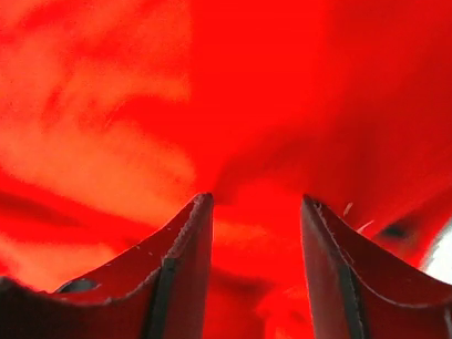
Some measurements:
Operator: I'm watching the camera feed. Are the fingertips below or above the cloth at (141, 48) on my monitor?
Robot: Below
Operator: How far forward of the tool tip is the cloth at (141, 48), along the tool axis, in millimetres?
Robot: ~32 mm
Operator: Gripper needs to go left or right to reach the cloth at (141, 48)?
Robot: Left
